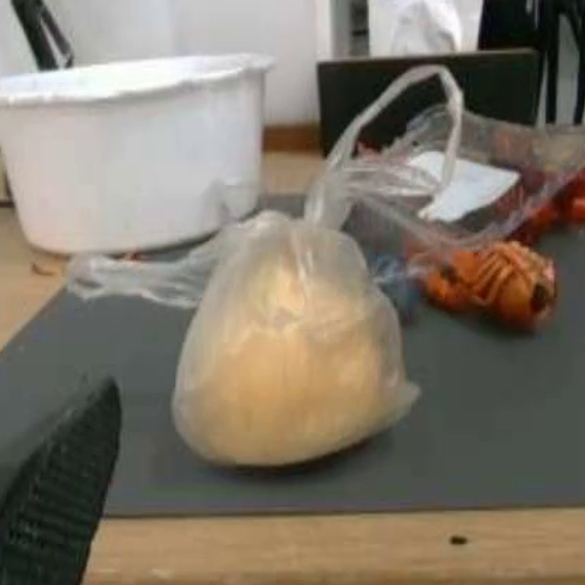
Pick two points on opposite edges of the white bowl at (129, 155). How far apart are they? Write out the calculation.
True size: about 18.3 cm
Endpoints: (7, 171), (261, 139)
Size in pixels = sqrt((261 - 7)^2 + (171 - 139)^2) = 256 px
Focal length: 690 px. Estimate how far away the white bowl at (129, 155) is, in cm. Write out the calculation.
Depth = focal length * true size / size in pixels = 690 * 18.3 / 256 = 49.3 cm
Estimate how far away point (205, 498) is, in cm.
25.6
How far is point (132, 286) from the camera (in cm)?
28.3
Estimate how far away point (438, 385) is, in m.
0.32
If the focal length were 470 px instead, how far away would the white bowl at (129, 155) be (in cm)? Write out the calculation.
Depth = focal length * true size / size in pixels = 470 * 18.3 / 256 = 33.6 cm
